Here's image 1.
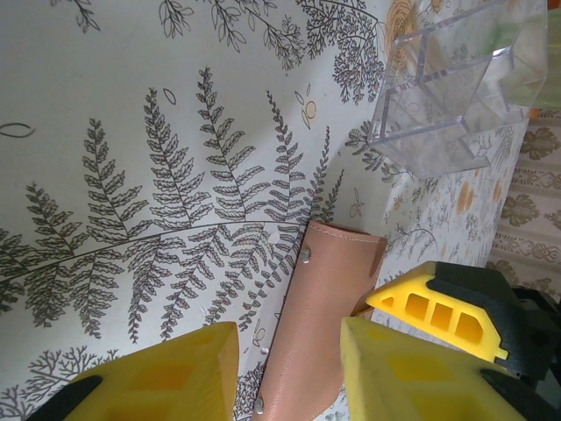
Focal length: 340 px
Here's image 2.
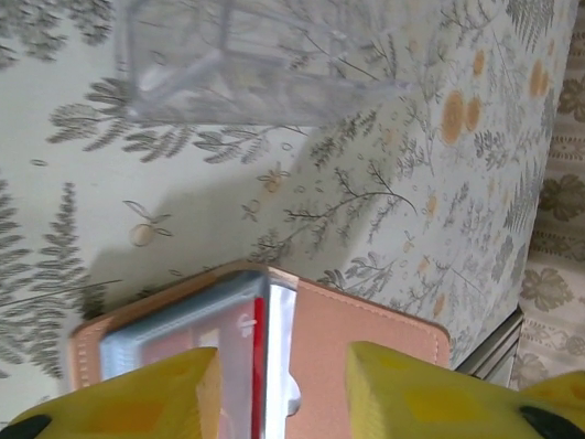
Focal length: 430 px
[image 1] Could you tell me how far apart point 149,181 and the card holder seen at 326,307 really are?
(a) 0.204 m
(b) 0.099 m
b
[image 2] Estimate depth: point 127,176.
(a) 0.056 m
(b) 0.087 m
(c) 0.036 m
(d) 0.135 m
d
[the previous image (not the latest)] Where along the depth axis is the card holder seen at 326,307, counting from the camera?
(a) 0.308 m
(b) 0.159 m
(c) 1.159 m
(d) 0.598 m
b
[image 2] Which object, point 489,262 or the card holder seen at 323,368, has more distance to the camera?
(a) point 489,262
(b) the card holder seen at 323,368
a
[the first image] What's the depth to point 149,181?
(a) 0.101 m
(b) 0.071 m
a
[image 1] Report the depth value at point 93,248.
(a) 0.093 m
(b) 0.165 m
a
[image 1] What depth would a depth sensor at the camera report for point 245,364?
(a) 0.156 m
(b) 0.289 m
a
